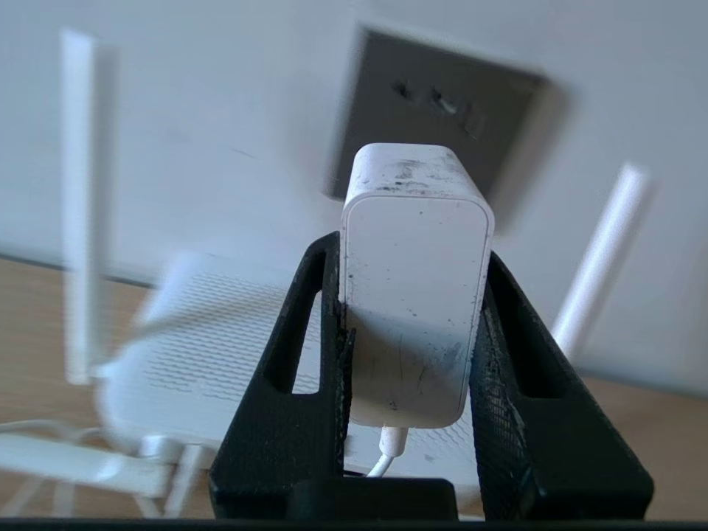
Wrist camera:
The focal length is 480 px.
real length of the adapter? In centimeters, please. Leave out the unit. 6.8
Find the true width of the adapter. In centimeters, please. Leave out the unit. 2.9
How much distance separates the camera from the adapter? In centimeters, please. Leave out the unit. 9.7
